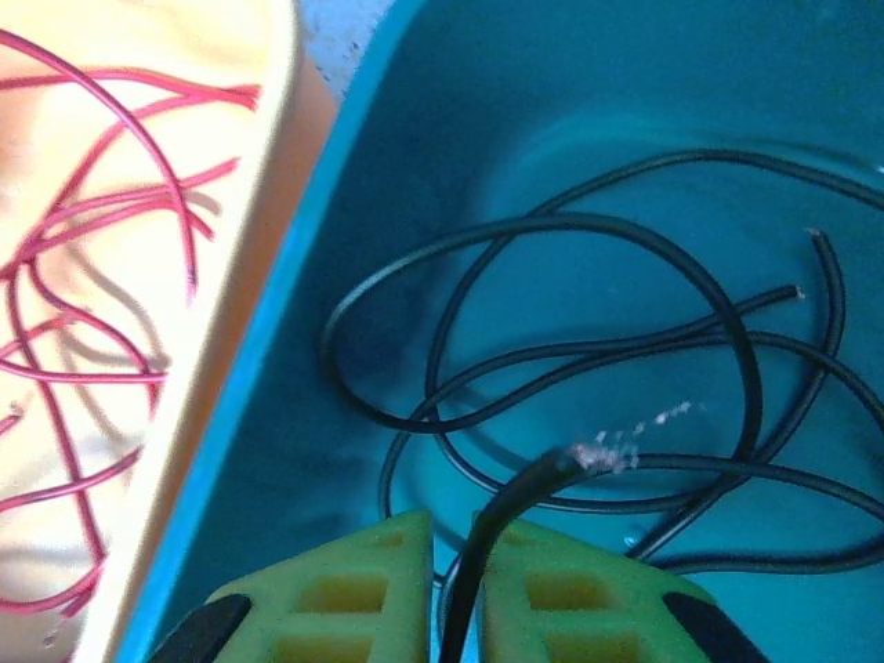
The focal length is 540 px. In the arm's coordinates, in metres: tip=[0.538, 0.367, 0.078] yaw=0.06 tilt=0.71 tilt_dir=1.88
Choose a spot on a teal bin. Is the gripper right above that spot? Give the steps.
Teal bin: pixel (486, 104)
Going straight down, the gripper lands at: (492, 511)
Error right in the image: about 0.006 m
Error up in the image: about 0.099 m
Image right, in the arm's axes = (cos(yaw), sin(yaw)) = (cos(0.06), sin(0.06)) = (0.998, 0.060)
Image up, in the arm's axes = (-sin(yaw), cos(yaw)) = (-0.060, 0.998)
Move = error right * image right + error up * image up = 0.006 * (0.998, 0.060) + 0.099 * (-0.060, 0.998) = (0.000, 0.099) m
New position = tip + move = (0.538, 0.367) + (0.000, 0.099) = (0.538, 0.466) m
Distance to move = sqrt(0.000^2 + 0.099^2) = 0.099 m
Lined up (within 0.02 m)? 0.099 >= 0.02, so no
